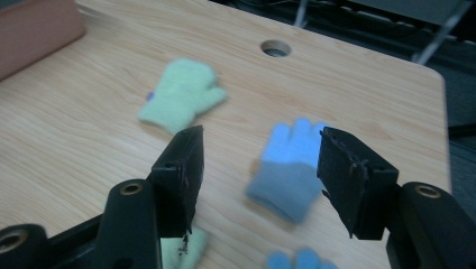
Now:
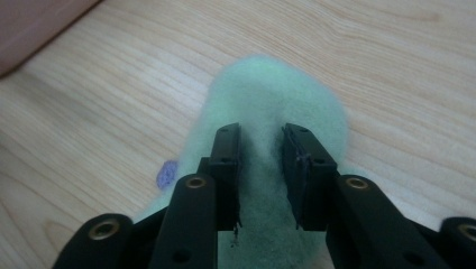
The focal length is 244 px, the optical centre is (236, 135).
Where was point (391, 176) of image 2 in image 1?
[118, 166]
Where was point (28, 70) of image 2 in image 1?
out of view
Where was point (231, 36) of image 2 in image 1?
[67, 103]
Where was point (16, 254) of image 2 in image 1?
out of view
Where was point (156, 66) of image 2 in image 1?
[17, 118]
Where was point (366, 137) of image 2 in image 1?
[114, 150]
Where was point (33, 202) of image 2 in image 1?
out of view
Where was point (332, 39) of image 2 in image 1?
[121, 104]
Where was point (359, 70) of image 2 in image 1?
[127, 119]
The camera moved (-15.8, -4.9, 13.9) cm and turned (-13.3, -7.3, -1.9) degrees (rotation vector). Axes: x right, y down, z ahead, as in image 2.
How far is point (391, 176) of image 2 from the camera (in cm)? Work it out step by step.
Same point in image 1: (118, 166)
Lens distortion: small
Corrected for the turn = (118, 166) rotated by (13.3, 7.3, 1.9) degrees = (154, 106)
Shift in x = 154 - 391 = -237 px
Pixels from centre = 154 - 236 = -82 px
Depth = (focal length * move right - pixels from centre * move ahead) / shift = (244 * (-15.8) - (-82) * 13.9) / (-237) = (-3855.2 - (-1139.8)) / (-237) = -2715.4 / (-237) = 11.5 cm
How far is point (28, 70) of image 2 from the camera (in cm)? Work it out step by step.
Same point in image 1: out of view, so can't triangulate
Estimated depth ~ 14.7 cm
